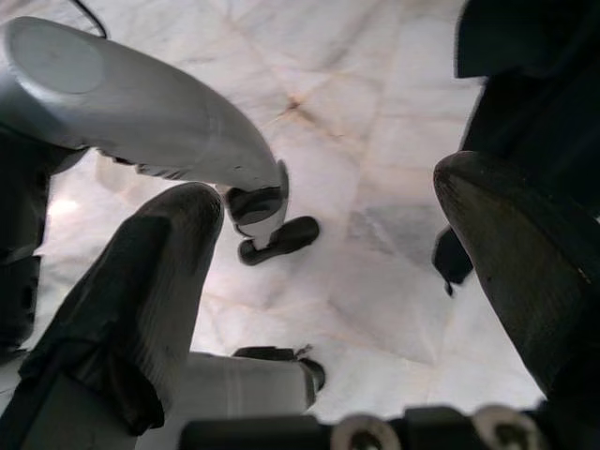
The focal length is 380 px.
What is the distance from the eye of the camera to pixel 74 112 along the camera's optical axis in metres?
0.240

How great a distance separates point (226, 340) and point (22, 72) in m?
0.616

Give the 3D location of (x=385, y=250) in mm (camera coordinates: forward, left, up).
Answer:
(738, -168, -57)

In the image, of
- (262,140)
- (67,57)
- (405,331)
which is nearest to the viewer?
(67,57)

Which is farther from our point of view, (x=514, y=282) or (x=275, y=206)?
(x=275, y=206)

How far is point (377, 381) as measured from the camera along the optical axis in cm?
67.1

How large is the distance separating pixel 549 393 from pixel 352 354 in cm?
66.5

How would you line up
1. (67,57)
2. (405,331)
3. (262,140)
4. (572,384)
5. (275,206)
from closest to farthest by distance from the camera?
(572,384) < (67,57) < (262,140) < (275,206) < (405,331)

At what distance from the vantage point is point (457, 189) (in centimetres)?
9.3

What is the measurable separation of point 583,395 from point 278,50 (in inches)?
38.40

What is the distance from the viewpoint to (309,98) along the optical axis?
0.873 m

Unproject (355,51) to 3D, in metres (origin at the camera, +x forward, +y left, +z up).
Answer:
(0.885, -0.132, 0.403)

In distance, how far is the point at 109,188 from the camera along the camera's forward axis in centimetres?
92.3

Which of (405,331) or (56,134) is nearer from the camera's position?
(56,134)

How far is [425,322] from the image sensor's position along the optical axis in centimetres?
68.3

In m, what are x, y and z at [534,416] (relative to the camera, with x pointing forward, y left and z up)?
(0.057, -0.036, -0.030)

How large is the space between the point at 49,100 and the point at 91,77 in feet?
0.098

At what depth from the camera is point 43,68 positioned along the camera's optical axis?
0.751 feet

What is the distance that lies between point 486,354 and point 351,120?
538mm

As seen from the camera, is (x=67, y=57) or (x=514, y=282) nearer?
(x=514, y=282)

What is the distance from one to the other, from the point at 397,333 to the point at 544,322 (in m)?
0.663

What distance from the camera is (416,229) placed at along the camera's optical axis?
74.0 cm

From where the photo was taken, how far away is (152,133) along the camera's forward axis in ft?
0.918
